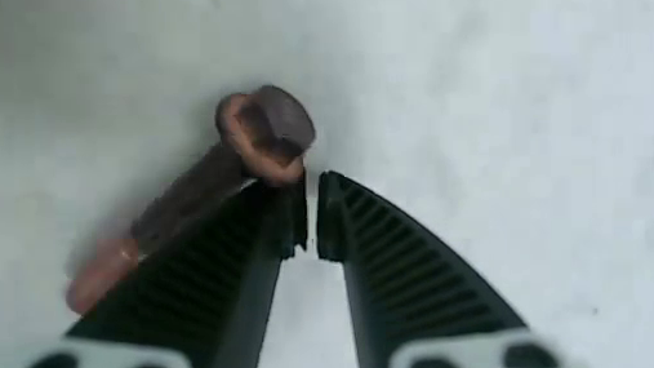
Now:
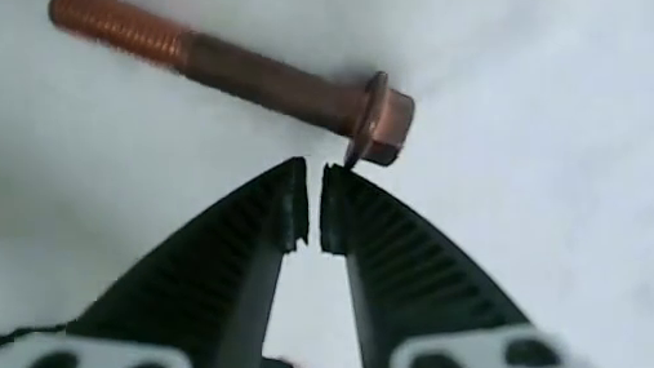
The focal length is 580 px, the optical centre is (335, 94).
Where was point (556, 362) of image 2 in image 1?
on the gripper
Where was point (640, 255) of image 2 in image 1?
out of view
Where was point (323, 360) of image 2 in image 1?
out of view
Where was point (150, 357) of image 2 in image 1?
on the gripper
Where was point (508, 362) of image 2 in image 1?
on the gripper
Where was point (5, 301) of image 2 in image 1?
out of view
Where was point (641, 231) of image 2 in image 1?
hidden
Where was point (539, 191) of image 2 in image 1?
hidden
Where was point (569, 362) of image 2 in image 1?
on the gripper
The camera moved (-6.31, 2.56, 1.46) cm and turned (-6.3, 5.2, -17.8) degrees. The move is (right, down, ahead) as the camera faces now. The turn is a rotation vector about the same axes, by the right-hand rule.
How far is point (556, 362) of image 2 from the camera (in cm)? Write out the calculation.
Same point in image 1: it moves with the camera, so can't triangulate
Depth ≈ 7.7 cm
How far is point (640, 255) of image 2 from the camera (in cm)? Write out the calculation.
Same point in image 1: out of view, so can't triangulate
Depth ≈ 15.1 cm
